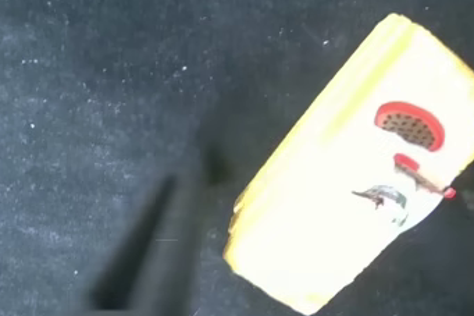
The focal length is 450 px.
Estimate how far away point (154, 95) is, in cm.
11.5
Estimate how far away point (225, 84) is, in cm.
11.3
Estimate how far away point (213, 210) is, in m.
0.131
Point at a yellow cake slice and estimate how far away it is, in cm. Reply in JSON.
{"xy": [405, 117], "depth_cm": 8.5}
